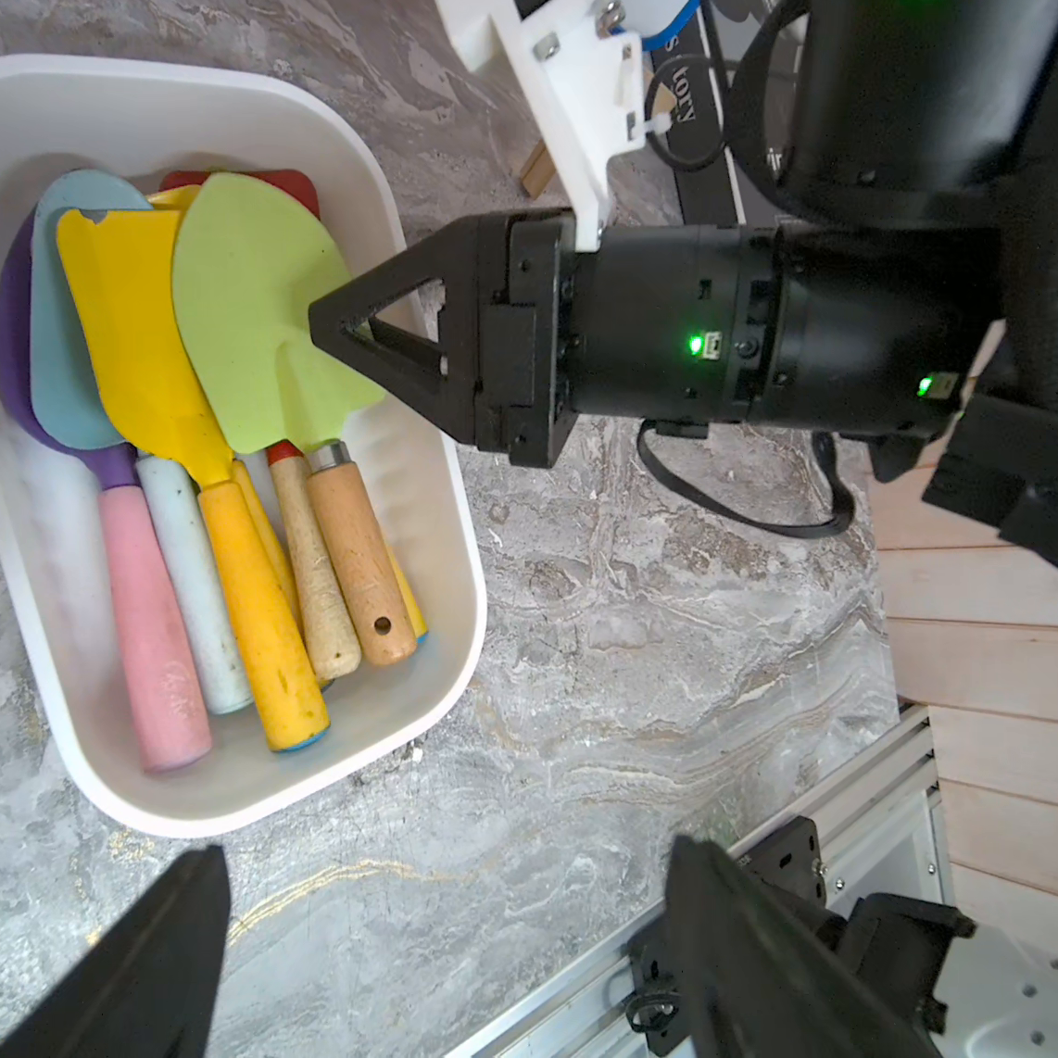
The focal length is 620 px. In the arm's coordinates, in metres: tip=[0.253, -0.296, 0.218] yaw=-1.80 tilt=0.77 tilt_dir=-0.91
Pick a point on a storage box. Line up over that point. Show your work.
Storage box: at (192, 783)
Where the gripper would land: (216, 694)
Offset right in the picture ~ -0.010 m
Offset up in the picture ~ -0.026 m
Picture right, in the arm's axes = (cos(yaw), sin(yaw)) = (cos(-1.80), sin(-1.80)) = (-0.227, -0.974)
Picture up, in the arm's axes = (-sin(yaw), cos(yaw)) = (0.974, -0.227)
Move = offset right * picture right + offset up * picture up = -0.010 * (-0.227, -0.974) + (-0.026) * (0.974, -0.227) = (-0.023, 0.016) m
Goal = tip + move = (0.253, -0.296) + (-0.023, 0.016) = (0.230, -0.280) m
Distance to move = sqrt((-0.023)**2 + 0.016**2) = 0.028 m
Lined up already (within 0.02 m)? 0.028 >= 0.02, so no
